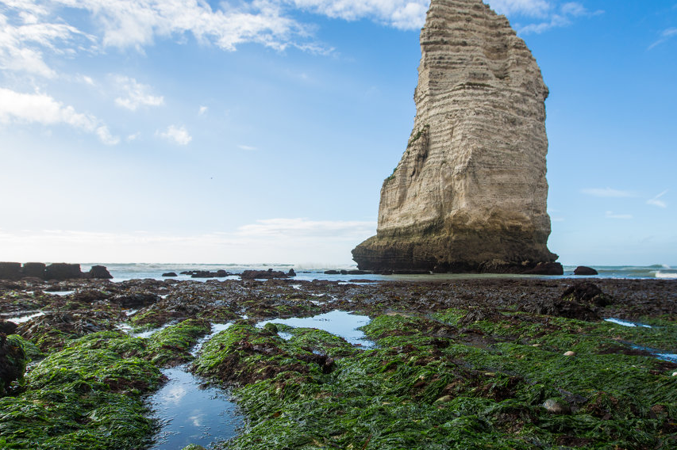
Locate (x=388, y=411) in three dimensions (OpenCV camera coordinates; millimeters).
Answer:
(522, 1899, 3614)

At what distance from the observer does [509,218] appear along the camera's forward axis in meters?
33.7

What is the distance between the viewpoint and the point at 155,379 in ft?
17.2

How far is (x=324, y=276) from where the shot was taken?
36778mm

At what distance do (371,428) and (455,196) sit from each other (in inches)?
1330

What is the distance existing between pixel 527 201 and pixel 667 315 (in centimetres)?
2787

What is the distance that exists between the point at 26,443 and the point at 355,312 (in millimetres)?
9305

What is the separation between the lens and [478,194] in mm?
33834

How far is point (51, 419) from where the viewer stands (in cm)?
354

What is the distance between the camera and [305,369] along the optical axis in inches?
198

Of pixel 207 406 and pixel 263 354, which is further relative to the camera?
pixel 263 354

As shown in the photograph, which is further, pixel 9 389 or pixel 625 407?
pixel 9 389

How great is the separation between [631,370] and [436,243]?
33.5 metres

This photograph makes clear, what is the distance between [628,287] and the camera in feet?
56.6

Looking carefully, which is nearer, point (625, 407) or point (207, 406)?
point (625, 407)

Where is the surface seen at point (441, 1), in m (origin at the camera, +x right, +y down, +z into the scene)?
(10.81, -22.69, 39.59)

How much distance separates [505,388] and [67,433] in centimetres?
425

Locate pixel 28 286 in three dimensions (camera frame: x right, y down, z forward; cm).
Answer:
(-1504, 312, 1926)

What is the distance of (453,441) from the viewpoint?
9.51 feet

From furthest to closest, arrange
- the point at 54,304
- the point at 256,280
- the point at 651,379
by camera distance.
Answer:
1. the point at 256,280
2. the point at 54,304
3. the point at 651,379

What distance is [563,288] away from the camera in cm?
1716

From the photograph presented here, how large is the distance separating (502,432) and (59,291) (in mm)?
20601

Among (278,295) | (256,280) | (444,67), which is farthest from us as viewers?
(444,67)
